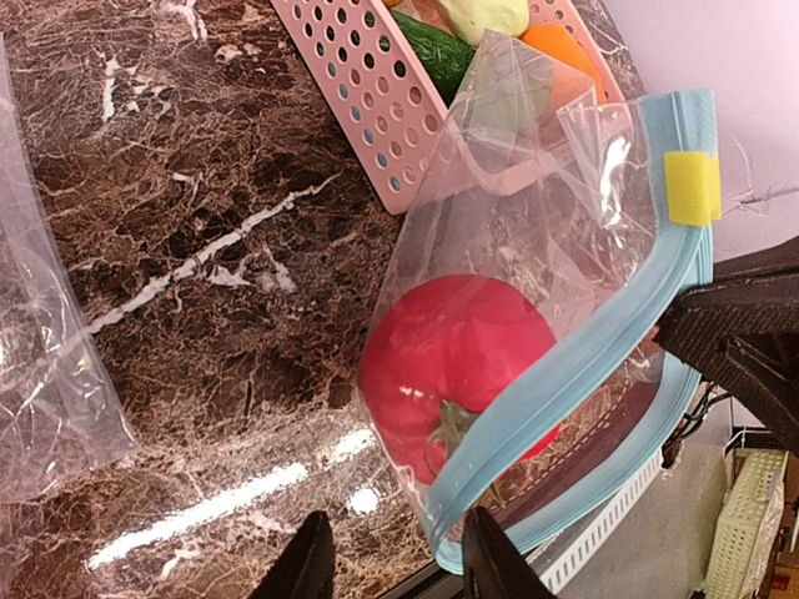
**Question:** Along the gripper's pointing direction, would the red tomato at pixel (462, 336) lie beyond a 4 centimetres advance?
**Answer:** yep

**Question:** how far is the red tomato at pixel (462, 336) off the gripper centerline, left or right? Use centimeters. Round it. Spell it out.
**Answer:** two centimetres to the right

